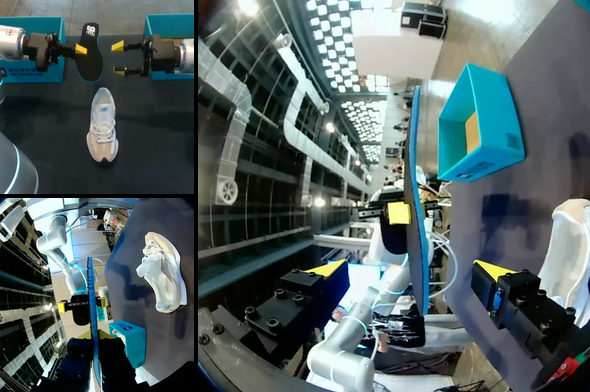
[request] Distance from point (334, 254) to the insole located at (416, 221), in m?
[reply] The distance is about 7.98m.
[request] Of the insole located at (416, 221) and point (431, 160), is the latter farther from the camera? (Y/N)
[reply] Y
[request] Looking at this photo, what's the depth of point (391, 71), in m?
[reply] Approximately 4.99m.
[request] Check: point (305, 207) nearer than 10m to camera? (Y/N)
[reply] Y
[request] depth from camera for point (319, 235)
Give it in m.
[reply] 6.80m or so.
